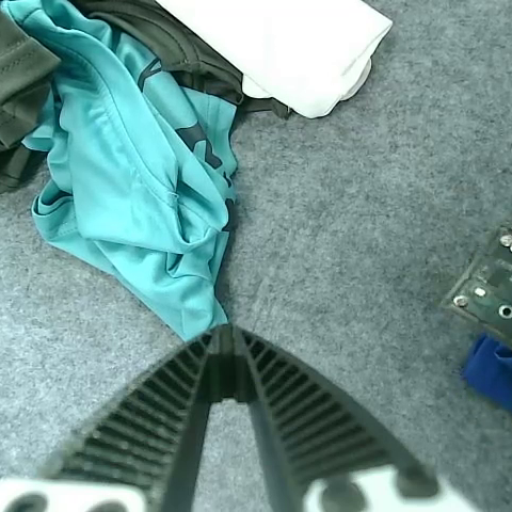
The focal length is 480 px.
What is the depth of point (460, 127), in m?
0.314
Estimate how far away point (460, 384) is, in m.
0.289
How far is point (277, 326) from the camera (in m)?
0.301
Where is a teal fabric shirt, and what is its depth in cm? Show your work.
Location: (139, 192)
Endpoints: (111, 29), (159, 316)
Apparent size = sqrt((159 - 111)^2 + (316 - 29)^2) = 291 px
Actual size ≈ 17.3 cm
Distance = focal length * actual size / apparent size = 480 * 17.3 / 291 = 28.5 cm
